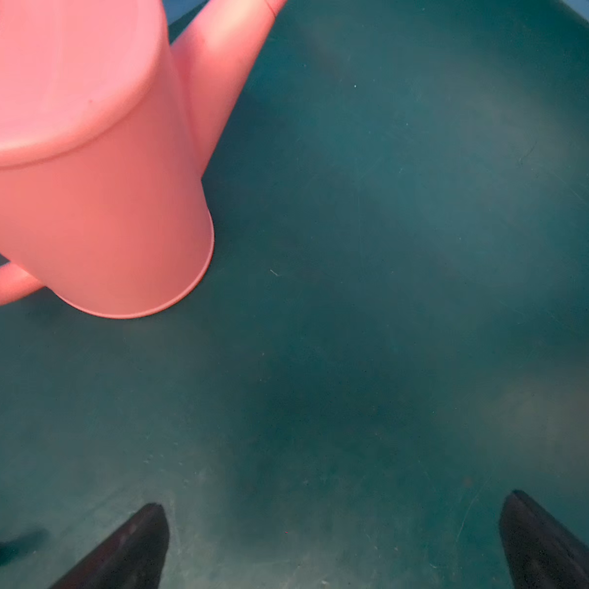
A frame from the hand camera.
fingertip centering move for the watering can at x=41, y=178	Left: 7.6 cm / up: 7.9 cm.
the watering can at x=41, y=178 offset from the jaw tips along pointing direction	3.4 cm.
